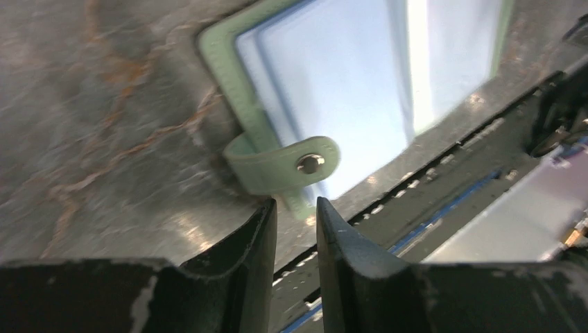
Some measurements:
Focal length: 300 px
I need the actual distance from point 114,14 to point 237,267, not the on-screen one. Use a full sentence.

The direct distance between point 114,14 and point 237,267 works out to 7.7 centimetres.

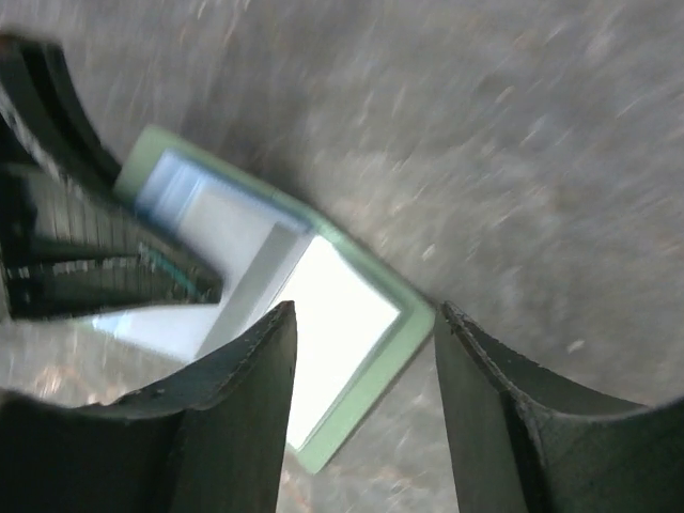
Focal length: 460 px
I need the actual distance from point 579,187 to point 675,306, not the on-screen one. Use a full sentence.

The direct distance between point 579,187 and point 675,306 works out to 5.8 centimetres.

